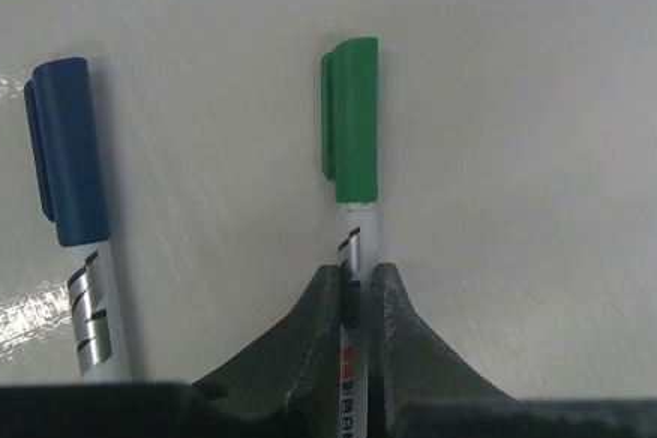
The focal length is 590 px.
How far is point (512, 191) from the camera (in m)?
0.17
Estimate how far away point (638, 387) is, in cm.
17.6
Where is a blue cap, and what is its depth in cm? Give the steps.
Pixel: (59, 101)
Edges: (53, 61), (78, 245)
Size in pixels = √((78 − 53)² + (245 − 61)²) = 186 px
Physical size ≈ 4.1 cm
Distance = focal length × physical size ÷ size in pixels = 590 × 4.1 ÷ 186 = 13.0 cm
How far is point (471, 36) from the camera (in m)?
0.16
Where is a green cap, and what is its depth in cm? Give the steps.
Pixel: (348, 68)
Edges: (349, 41), (349, 201)
Size in pixels = 201 − 41 = 160 px
Physical size ≈ 3.9 cm
Distance = focal length × physical size ÷ size in pixels = 590 × 3.9 ÷ 160 = 14.4 cm
